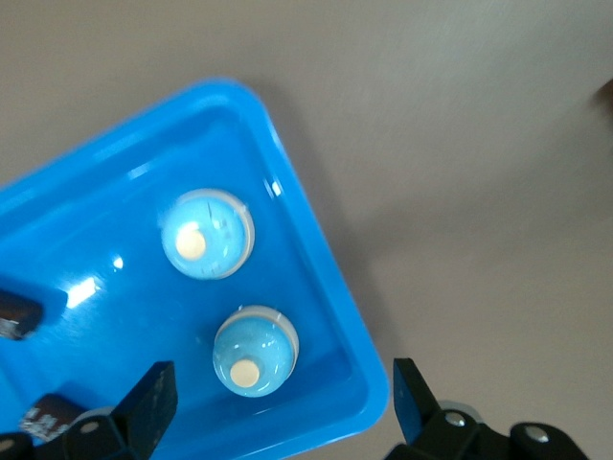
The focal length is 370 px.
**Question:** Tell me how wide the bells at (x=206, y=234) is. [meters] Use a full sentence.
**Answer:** The span of the bells at (x=206, y=234) from edge to edge is 0.062 meters.

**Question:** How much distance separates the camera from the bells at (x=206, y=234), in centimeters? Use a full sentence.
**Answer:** Relative to the camera, the bells at (x=206, y=234) sits at a depth of 24.3 centimeters.

